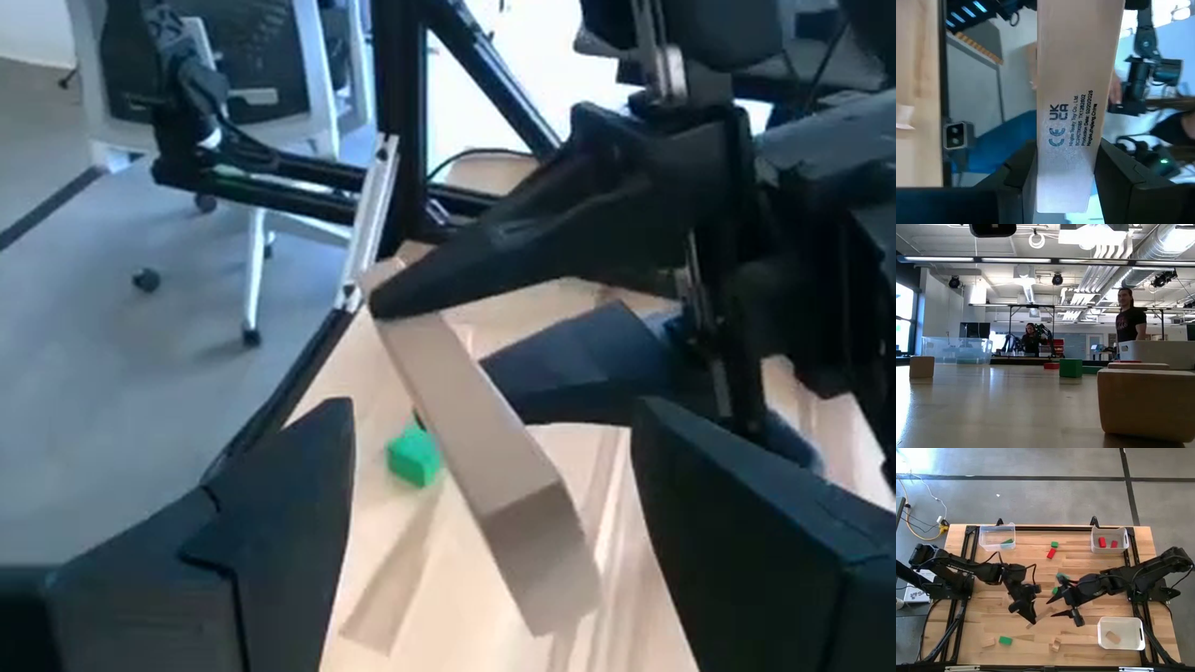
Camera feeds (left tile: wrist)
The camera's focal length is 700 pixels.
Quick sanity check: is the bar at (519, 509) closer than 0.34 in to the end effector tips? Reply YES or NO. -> NO
